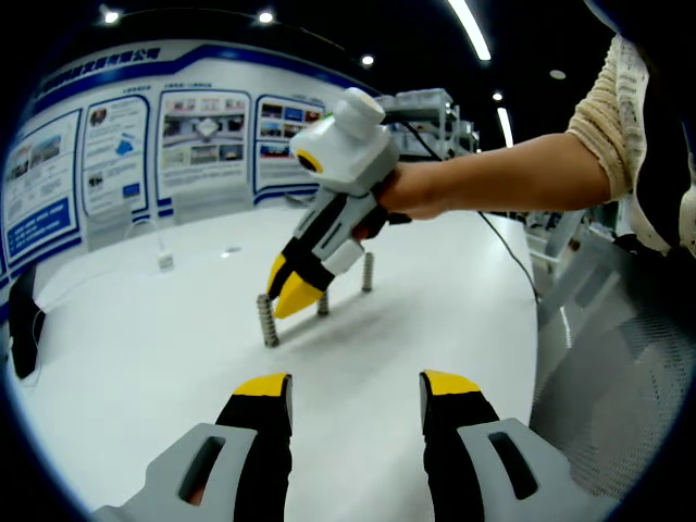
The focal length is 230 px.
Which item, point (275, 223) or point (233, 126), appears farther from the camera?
point (233, 126)

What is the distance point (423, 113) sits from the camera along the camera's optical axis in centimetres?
207.1

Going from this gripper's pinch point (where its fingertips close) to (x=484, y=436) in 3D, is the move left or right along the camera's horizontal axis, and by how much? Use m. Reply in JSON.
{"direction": "right", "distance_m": 0.037}

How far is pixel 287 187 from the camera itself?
240.0 centimetres

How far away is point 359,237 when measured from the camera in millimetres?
185

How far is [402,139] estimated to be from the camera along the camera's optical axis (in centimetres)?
228.7

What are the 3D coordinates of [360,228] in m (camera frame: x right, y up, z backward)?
(0.007, 0.030, -0.179)

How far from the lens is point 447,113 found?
1957 mm

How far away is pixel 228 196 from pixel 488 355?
1154mm

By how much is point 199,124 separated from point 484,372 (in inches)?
93.68

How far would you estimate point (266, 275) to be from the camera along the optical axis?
375 millimetres

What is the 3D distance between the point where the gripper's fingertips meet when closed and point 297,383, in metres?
0.091

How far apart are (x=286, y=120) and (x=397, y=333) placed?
2.595m

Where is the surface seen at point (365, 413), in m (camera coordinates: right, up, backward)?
(0.011, -0.114, -0.152)

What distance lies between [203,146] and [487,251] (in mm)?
2234

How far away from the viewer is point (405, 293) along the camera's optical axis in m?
0.337

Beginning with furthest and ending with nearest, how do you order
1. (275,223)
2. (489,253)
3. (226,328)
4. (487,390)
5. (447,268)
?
(275,223)
(489,253)
(447,268)
(226,328)
(487,390)

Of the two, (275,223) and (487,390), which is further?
(275,223)

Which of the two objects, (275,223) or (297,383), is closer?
(297,383)

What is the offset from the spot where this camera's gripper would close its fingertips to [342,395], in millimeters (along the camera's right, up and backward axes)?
(-11, -48, -54)

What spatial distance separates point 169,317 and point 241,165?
7.060 feet

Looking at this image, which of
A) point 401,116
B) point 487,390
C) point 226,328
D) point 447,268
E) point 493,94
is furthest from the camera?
point 493,94

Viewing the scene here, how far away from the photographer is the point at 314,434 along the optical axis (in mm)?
132

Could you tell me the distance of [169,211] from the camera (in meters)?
1.512

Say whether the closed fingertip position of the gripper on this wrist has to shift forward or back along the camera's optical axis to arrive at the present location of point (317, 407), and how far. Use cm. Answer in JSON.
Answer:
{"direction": "forward", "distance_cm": 4.1}

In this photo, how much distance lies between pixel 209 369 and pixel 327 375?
0.116 meters

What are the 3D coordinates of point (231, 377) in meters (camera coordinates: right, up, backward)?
(-0.110, -0.101, -0.172)
